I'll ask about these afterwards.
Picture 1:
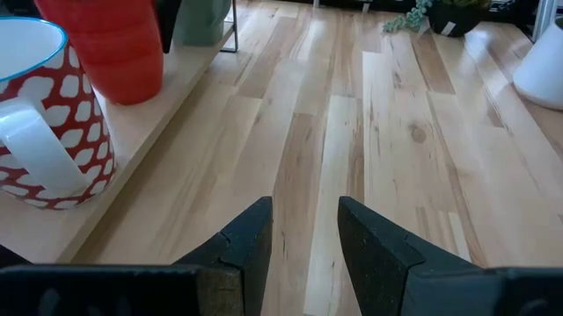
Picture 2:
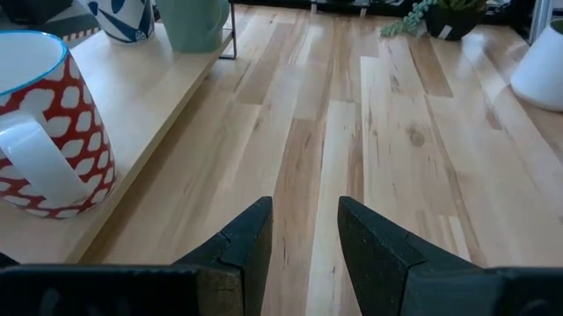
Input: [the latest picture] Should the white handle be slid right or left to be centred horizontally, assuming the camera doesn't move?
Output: right
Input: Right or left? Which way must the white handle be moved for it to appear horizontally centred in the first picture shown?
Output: right
